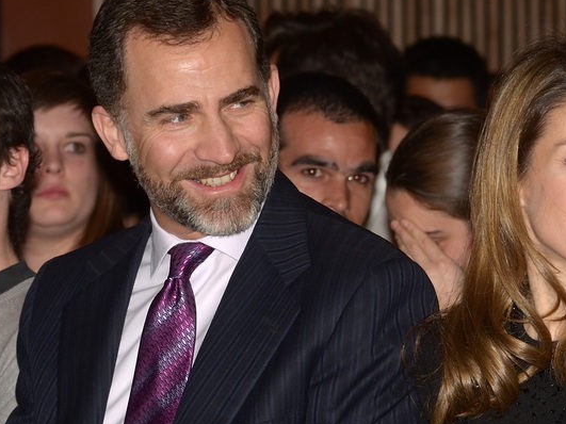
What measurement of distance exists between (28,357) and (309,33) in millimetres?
2083

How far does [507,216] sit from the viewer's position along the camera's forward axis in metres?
2.27

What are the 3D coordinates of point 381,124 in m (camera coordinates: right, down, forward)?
(0.30, -0.27, 3.87)

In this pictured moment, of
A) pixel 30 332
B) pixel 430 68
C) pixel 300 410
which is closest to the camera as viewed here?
pixel 300 410

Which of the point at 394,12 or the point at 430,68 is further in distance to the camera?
the point at 394,12

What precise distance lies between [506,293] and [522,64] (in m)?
0.43

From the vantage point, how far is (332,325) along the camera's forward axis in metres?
2.09

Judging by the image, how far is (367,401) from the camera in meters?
2.07

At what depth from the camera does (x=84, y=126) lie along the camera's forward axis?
3.62m

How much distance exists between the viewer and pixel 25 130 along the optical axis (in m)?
2.85

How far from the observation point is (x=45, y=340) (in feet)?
7.98

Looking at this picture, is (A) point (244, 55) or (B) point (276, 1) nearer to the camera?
(A) point (244, 55)

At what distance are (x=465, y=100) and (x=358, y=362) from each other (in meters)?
2.93

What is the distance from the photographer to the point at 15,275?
9.03 feet

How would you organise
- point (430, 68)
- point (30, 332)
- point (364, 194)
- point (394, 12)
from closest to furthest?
point (30, 332) < point (364, 194) < point (430, 68) < point (394, 12)

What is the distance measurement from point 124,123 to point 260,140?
28 centimetres

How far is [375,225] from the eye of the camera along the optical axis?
379cm

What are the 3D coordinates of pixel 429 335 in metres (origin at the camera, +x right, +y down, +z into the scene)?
(0.26, 0.22, 2.25)

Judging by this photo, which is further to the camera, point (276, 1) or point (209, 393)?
point (276, 1)

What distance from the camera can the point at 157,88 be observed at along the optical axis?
2.28m

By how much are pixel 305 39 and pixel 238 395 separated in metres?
2.31

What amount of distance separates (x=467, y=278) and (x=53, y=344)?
2.61ft

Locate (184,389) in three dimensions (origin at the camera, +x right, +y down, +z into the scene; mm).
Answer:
(-165, 300, 2140)
